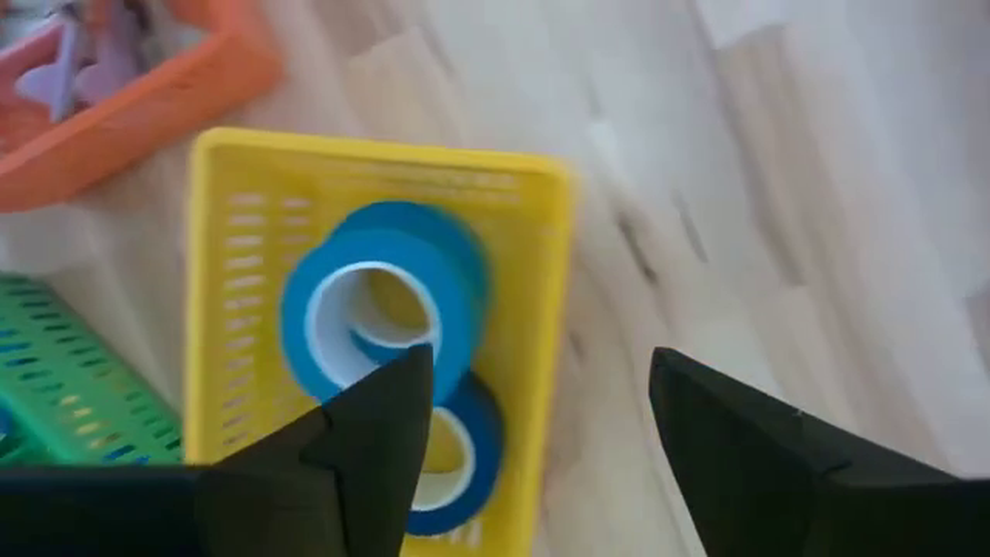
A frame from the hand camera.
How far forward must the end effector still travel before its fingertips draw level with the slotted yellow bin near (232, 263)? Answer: 2.3 inches
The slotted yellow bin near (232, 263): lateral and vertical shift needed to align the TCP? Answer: Left by 3.8 inches, up by 0.2 inches
